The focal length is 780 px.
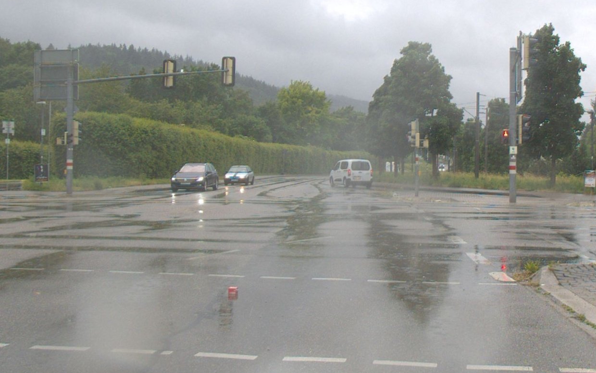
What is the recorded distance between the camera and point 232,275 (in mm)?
10404

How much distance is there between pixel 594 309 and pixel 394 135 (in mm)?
46304

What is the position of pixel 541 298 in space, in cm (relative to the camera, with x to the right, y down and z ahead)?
(269, 119, 843)

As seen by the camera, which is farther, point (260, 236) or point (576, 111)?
point (576, 111)

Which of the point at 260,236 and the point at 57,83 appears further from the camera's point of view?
the point at 57,83

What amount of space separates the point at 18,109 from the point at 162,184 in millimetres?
38658

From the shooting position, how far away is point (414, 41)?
53.8 m

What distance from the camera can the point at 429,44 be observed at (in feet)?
176

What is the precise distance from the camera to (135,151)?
171 ft

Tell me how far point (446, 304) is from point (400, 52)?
156ft

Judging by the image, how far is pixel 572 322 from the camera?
23.7ft

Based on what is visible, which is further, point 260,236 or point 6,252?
point 260,236

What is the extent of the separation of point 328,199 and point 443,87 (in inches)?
943

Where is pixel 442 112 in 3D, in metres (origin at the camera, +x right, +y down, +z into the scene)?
(10.37, -5.01, 54.80)

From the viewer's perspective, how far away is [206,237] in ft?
51.4

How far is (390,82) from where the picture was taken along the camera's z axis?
6385 centimetres

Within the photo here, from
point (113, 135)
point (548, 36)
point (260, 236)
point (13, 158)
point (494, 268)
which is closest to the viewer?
point (494, 268)

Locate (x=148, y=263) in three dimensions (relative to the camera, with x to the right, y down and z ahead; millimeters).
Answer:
(-2243, 1092, 12034)

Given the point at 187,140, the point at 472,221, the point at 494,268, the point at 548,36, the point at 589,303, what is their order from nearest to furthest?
1. the point at 589,303
2. the point at 494,268
3. the point at 472,221
4. the point at 548,36
5. the point at 187,140

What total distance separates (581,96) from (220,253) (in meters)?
37.2

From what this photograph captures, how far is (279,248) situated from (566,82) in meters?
34.7

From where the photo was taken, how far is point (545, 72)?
43.6 meters

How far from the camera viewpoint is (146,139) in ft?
174
